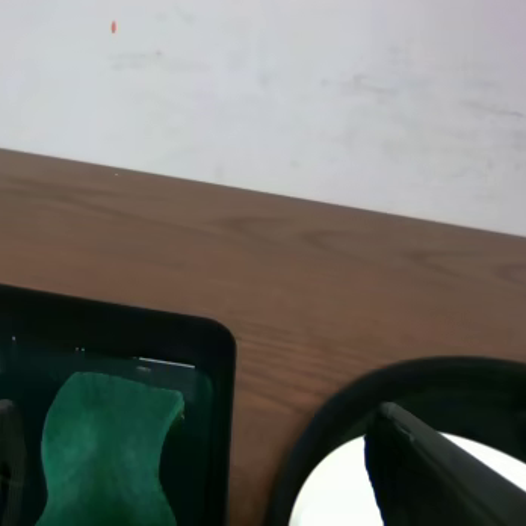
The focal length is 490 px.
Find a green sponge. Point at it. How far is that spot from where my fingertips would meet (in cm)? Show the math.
Where the fingertips would meet: pixel (192, 429), depth ≈ 9.5 cm
Green sponge: pixel (111, 417), depth ≈ 25.9 cm
Ahead = object depth - fingertip depth = 25.9 - 9.5 = 16.4 cm
Right of the fingertips ≈ -4.4 cm
Down from the fingertips ≈ 5.2 cm
Total distance = sqrt(ahead^2 + right^2 + down^2) = sqrt(16.4^2 + (-4.4)^2 + 5.2^2) = 17.8 cm
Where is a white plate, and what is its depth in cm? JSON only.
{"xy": [336, 496], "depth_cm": 25.1}
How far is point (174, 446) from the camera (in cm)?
28.3
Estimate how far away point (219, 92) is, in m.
0.546
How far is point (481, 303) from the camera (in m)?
0.450
